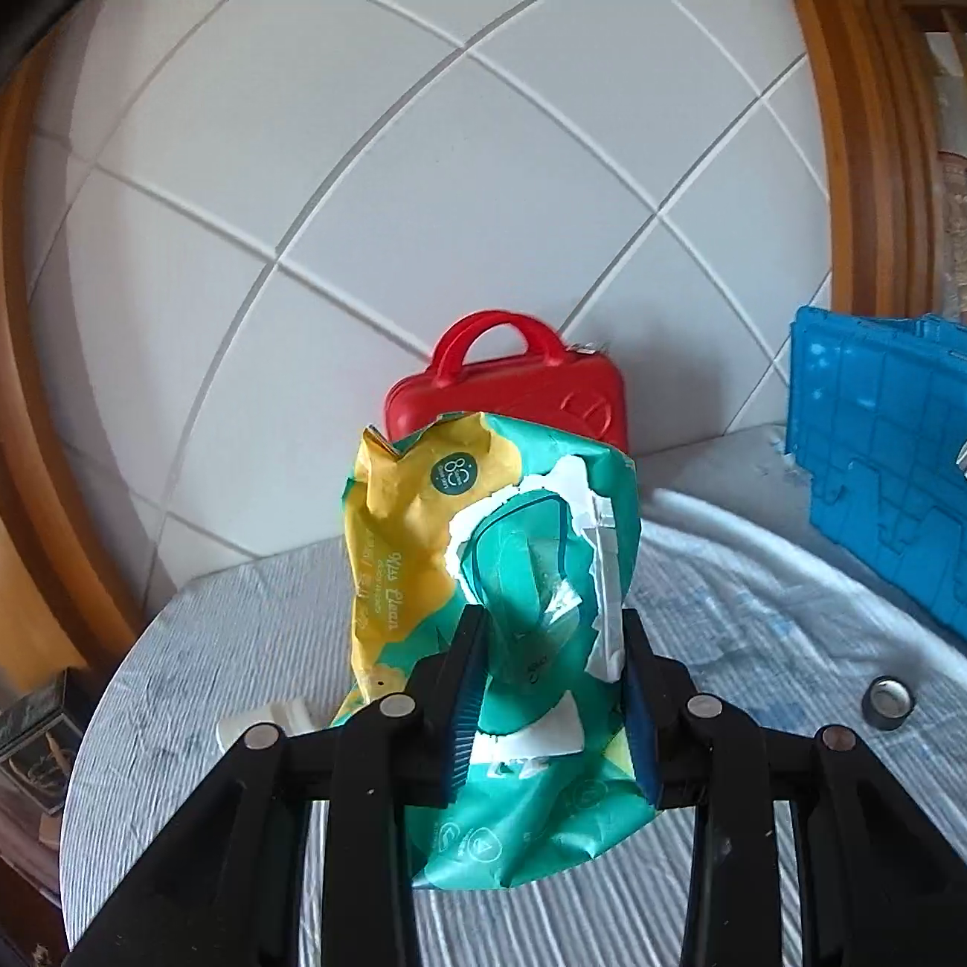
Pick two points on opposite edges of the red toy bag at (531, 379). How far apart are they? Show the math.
True size ≈ 24.2 cm
Endpoints: (421, 373), (622, 384)
Size in the image = √((622 − 421)² + (384 − 373)²) = 201 px
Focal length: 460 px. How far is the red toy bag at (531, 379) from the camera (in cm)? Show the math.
Distance from the camera = focal length × true size / size in the image = 460 × 24.2 / 201 = 55.4 cm
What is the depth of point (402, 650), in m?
0.13
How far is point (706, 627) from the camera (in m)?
0.46
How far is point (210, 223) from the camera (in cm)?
40.7
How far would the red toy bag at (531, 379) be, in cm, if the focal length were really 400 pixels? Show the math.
Distance from the camera = focal length × true size / size in the image = 400 × 24.2 / 201 = 48.2 cm
